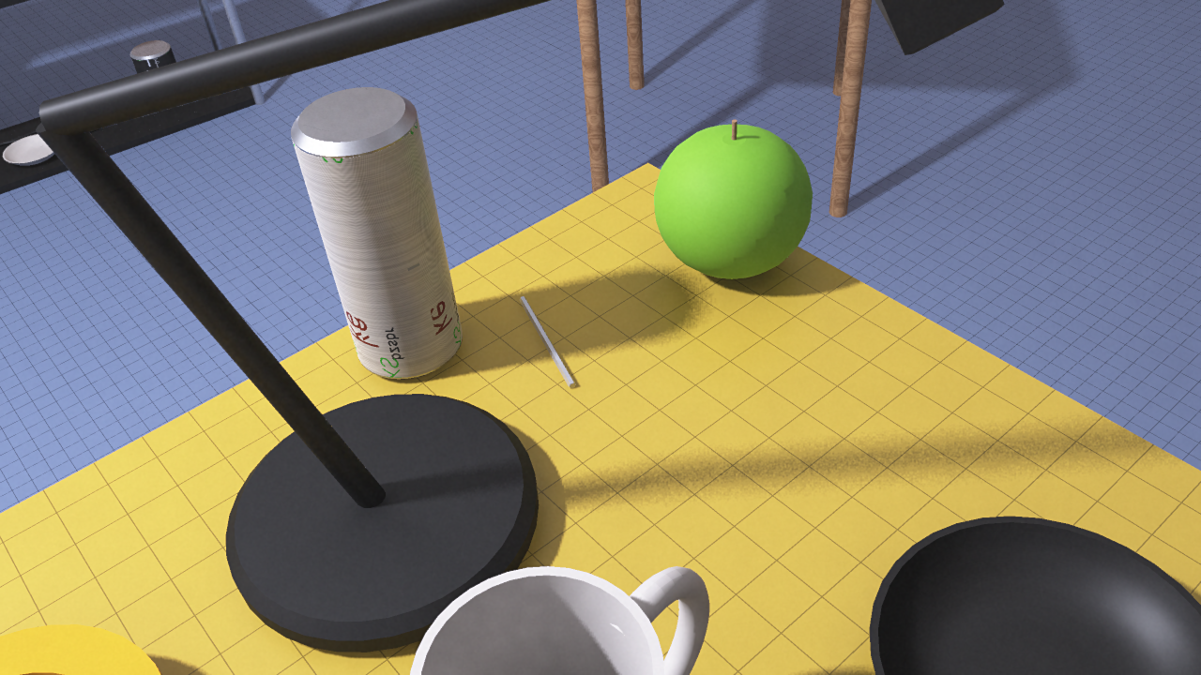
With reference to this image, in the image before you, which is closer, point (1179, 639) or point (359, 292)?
point (1179, 639)

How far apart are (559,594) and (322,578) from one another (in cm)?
13.7

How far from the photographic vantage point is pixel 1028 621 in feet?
1.259

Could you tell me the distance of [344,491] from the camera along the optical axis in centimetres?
43.3

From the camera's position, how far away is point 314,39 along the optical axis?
0.290 m

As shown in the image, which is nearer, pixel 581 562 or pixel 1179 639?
pixel 1179 639

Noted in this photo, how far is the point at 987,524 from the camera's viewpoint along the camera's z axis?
39.3cm

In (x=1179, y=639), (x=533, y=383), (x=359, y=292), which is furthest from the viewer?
(x=533, y=383)

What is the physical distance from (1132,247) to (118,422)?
1458 mm

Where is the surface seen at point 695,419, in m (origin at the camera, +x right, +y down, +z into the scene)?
(0.044, 0.038, 0.475)

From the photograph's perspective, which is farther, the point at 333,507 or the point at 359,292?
the point at 359,292

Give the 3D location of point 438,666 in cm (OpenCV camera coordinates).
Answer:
(-4.6, 9.3, 29.2)

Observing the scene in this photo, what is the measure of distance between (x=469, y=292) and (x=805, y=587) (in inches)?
9.62

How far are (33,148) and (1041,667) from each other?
6.601ft

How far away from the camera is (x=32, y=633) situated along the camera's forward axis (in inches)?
15.13

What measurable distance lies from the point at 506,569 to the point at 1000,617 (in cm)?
18.7

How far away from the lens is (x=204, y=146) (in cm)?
191.4

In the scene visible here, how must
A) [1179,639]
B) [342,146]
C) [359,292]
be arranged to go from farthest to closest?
[359,292] > [342,146] > [1179,639]

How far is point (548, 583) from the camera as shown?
0.990ft

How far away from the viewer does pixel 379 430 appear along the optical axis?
1.502 feet

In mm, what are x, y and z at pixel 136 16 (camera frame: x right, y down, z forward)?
(-1059, -733, 2366)

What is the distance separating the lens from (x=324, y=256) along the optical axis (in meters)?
1.638

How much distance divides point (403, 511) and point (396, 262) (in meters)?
0.110
